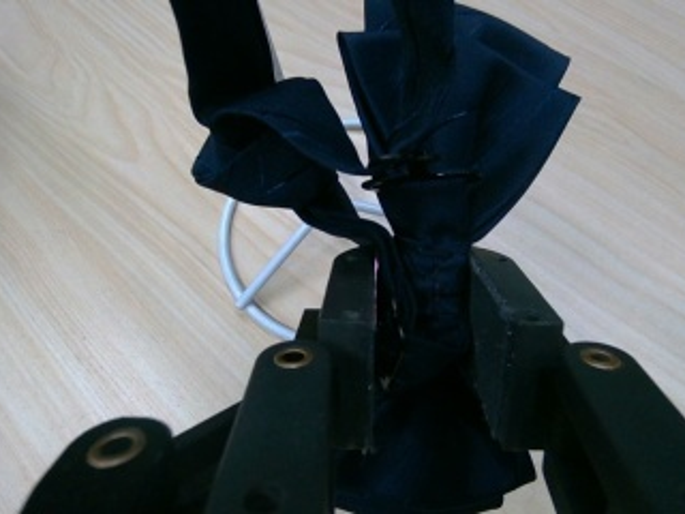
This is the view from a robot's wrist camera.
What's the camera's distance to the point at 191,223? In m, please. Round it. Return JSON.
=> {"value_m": 0.27}
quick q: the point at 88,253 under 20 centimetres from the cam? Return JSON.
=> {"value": false}
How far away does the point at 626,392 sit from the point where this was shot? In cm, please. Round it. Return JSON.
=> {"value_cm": 6}
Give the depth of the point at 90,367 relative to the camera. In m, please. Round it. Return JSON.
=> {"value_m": 0.24}
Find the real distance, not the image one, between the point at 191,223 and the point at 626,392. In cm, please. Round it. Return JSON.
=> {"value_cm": 25}
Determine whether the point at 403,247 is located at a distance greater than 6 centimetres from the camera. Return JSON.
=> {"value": true}
